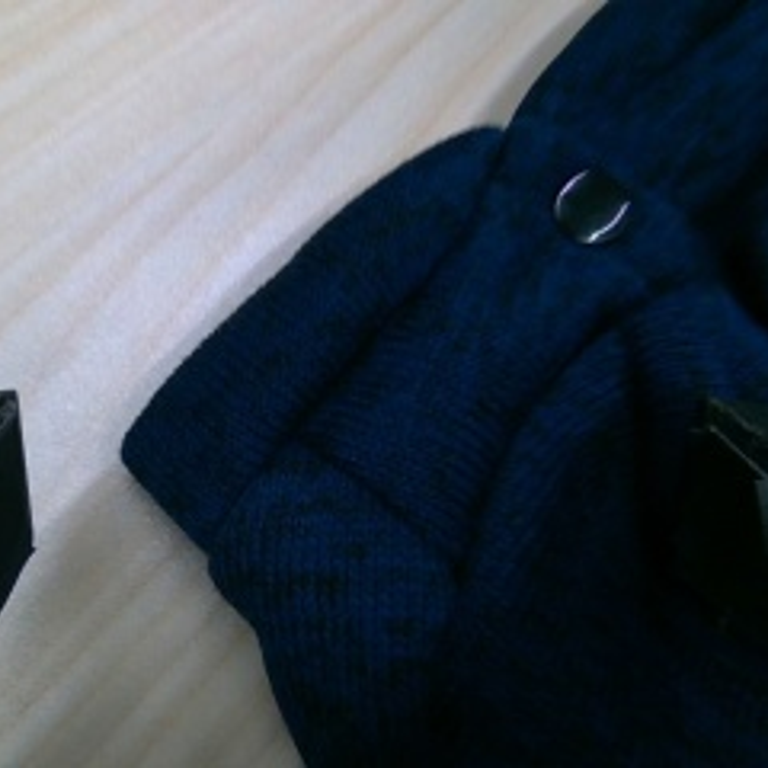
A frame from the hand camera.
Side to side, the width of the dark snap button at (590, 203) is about 1cm.
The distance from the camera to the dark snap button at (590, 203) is 10cm.
